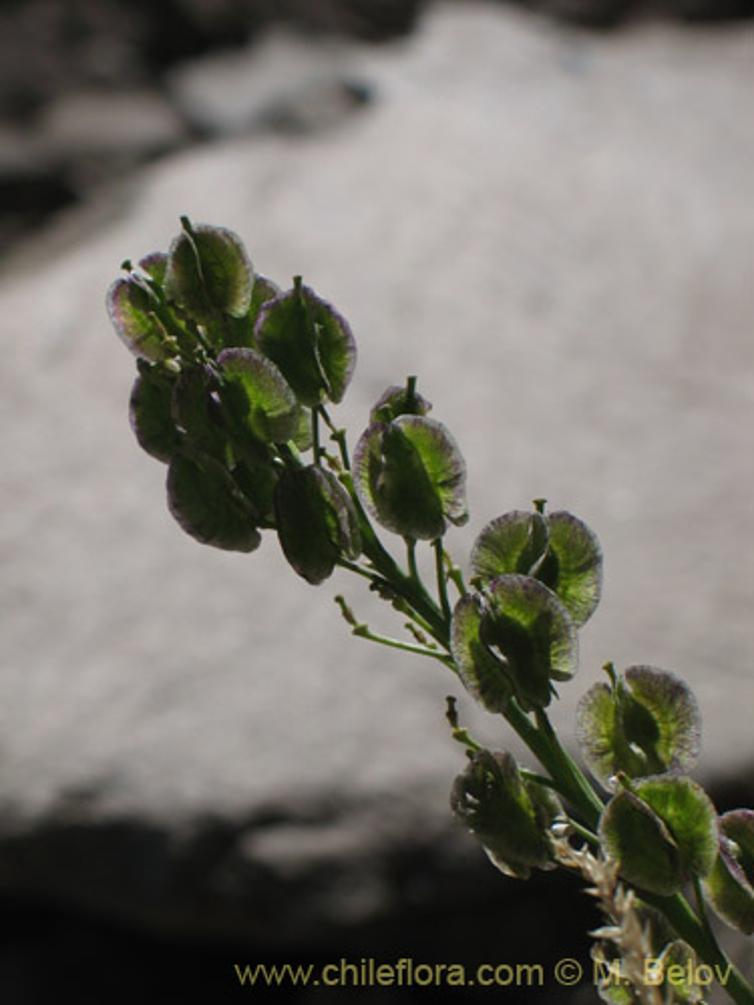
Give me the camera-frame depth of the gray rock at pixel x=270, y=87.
86.8 cm
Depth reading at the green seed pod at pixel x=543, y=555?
18.3 cm
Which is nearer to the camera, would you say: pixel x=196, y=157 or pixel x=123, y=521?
pixel x=123, y=521
